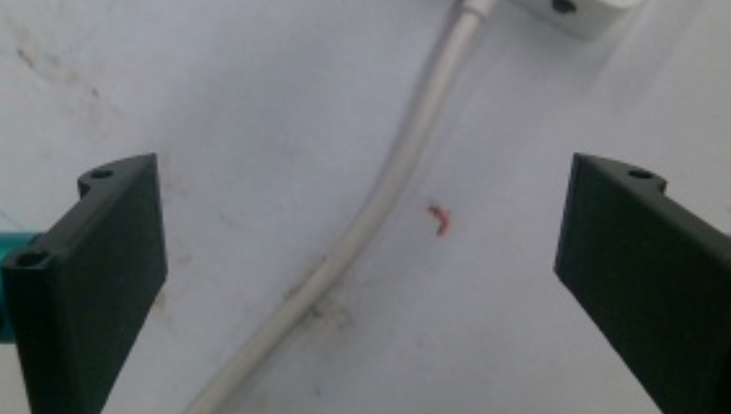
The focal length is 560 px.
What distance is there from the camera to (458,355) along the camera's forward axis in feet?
0.67

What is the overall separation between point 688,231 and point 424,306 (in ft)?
0.43

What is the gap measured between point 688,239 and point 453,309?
0.13m

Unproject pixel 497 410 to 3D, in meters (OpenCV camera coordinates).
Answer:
(0.045, 0.071, 0.204)

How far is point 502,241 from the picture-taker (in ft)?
0.68

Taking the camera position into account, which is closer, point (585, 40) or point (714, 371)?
point (714, 371)

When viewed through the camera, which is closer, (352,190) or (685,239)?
(685,239)

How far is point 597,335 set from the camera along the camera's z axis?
0.20 meters

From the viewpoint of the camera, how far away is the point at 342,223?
0.21 m

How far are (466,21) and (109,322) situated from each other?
0.515ft

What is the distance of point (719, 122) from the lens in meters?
0.21

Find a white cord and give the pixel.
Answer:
[373, 223]

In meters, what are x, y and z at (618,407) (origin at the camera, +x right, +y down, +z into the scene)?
(0.086, 0.069, 0.204)

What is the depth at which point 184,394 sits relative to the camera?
0.674 feet

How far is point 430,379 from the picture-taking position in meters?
0.20

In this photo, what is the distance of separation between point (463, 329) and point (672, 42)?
0.414 feet

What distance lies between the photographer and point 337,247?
20.5 cm
